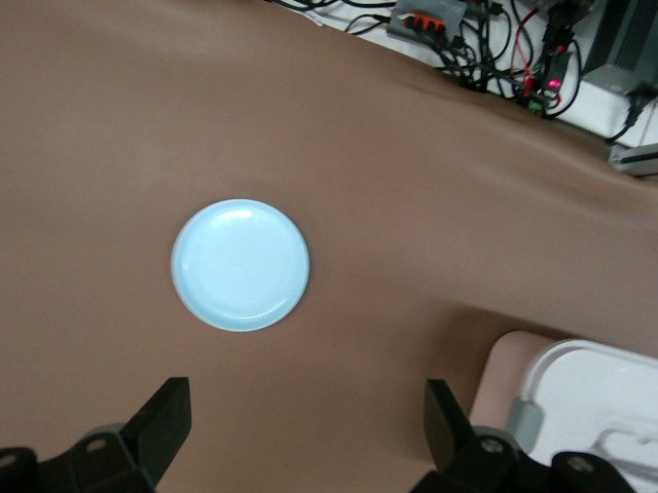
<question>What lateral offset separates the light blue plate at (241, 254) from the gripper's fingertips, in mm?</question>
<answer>120 mm to the left.</answer>
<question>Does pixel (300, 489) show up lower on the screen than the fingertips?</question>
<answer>Yes.</answer>
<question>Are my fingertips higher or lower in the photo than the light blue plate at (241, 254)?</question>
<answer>Lower.</answer>
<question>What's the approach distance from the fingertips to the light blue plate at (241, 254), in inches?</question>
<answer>15.9 in.</answer>
